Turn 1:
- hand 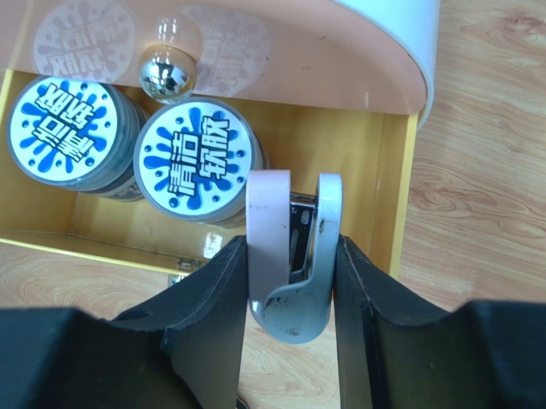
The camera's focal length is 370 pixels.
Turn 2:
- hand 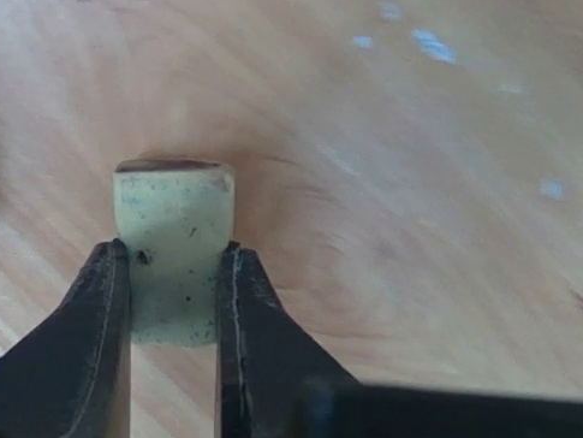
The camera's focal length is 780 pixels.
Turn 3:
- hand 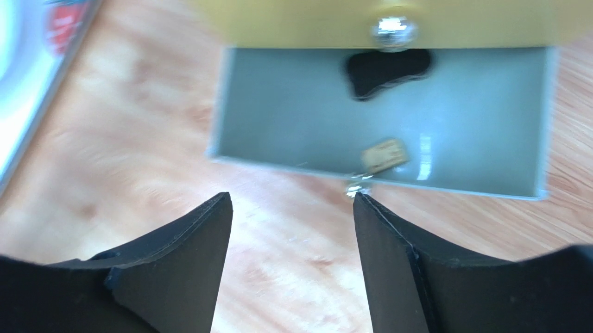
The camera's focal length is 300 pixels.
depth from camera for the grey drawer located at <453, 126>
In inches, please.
around 9.5 inches
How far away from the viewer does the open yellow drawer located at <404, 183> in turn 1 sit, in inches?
around 6.7 inches
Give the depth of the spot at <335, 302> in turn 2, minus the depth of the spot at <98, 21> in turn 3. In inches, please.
-6.8 inches
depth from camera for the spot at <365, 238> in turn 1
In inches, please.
around 9.4 inches
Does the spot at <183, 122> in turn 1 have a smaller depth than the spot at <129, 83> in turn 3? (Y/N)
Y
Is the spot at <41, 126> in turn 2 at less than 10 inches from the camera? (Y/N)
Y
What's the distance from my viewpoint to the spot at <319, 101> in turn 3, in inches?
around 10.8 inches
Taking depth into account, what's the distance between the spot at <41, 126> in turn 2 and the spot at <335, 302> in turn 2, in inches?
around 2.8 inches
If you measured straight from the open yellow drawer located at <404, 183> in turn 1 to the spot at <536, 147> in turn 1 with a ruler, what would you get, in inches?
around 9.6 inches
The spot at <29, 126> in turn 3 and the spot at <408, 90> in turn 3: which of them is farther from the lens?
the spot at <29, 126> in turn 3
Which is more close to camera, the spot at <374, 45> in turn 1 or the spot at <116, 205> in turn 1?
the spot at <374, 45> in turn 1
